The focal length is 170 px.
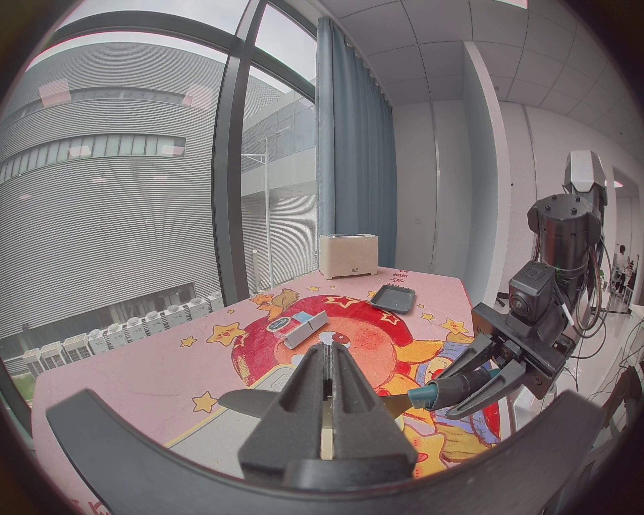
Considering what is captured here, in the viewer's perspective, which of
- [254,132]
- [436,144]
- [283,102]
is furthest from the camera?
[436,144]

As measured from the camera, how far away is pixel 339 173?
3.467ft

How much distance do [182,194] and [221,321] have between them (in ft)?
2.039

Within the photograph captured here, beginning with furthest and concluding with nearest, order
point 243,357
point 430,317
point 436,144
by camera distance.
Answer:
point 436,144
point 430,317
point 243,357

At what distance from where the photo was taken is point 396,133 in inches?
90.26

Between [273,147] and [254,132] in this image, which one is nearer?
[254,132]

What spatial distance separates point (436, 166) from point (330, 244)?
2564 mm

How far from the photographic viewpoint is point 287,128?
100.6cm

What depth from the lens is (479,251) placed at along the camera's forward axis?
1.644 m

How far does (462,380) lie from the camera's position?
0.333ft

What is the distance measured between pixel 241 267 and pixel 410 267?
2573 mm

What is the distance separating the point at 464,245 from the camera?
2101 millimetres

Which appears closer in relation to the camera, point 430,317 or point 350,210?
point 430,317

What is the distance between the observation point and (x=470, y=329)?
30.5 centimetres

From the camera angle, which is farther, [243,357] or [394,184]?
[394,184]

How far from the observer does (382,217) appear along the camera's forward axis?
203.5cm

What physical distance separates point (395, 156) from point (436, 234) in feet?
4.442

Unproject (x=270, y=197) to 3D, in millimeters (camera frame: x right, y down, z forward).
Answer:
(-306, -358, 1004)

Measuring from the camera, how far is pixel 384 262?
2246 mm

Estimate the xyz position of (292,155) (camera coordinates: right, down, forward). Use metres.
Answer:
(-0.199, -0.694, 1.082)

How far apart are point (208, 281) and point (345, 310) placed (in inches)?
27.94

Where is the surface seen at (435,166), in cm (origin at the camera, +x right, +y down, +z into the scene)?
(168.4, -133.6, 211.6)

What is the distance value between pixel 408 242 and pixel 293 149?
2200mm
